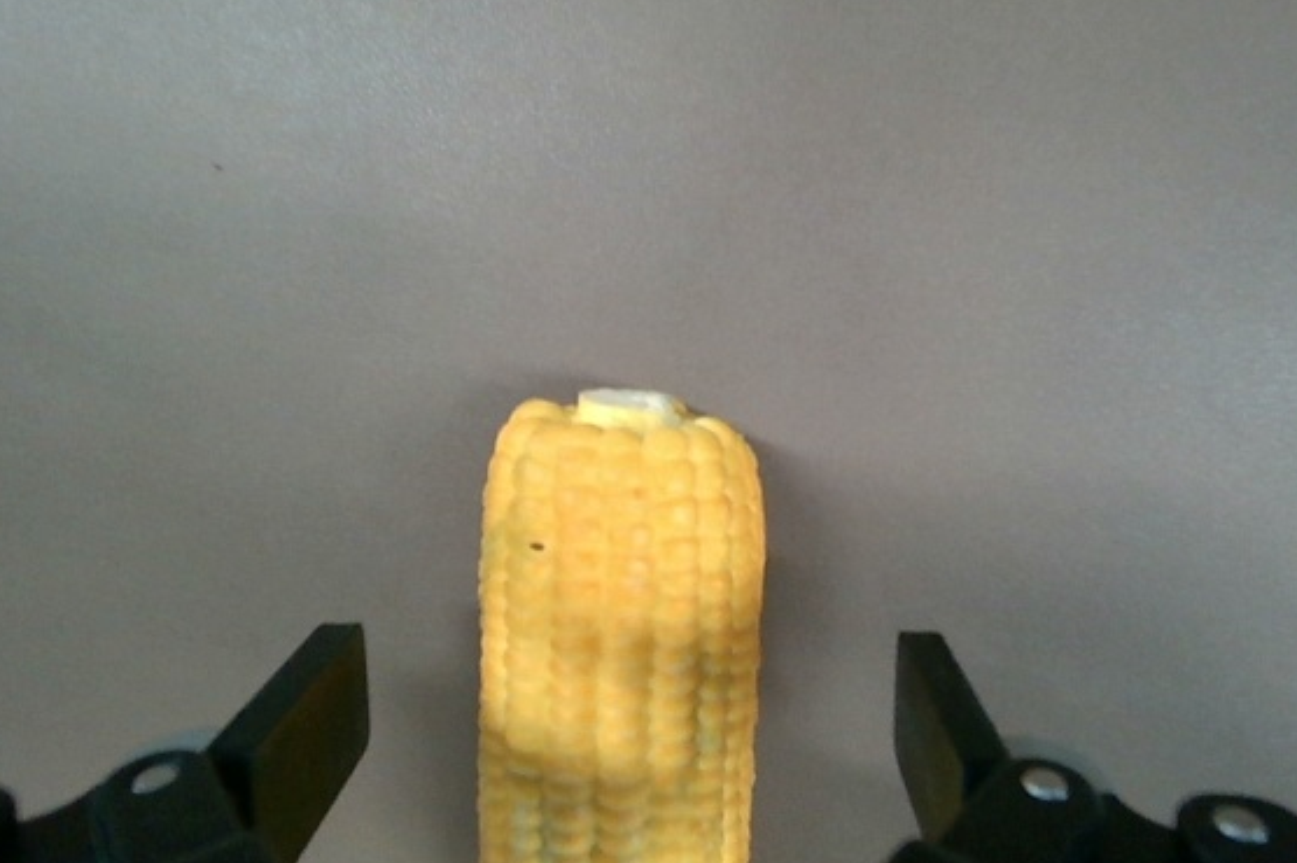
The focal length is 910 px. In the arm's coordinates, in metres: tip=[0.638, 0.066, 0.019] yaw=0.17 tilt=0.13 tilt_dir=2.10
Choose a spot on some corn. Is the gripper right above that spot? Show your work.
Corn: at (624, 626)
Going straight down, the gripper lands at: (639, 651)
Error right in the image: about 0.000 m
Error up in the image: about 0.013 m
Image right, in the arm's axes = (cos(yaw), sin(yaw)) = (cos(0.17), sin(0.17)) = (0.986, 0.169)
Image up, in the arm's axes = (-sin(yaw), cos(yaw)) = (-0.169, 0.986)
Move = error right * image right + error up * image up = 0.000 * (0.986, 0.169) + 0.013 * (-0.169, 0.986) = (-0.002, 0.013) m
Goal = tip + move = (0.638, 0.066) + (-0.002, 0.013) = (0.636, 0.079) m
Distance to move = sqrt((-0.002)^2 + 0.013^2) = 0.013 m
Lined up (within 0.02 m)? 0.013 < 0.02, so yes
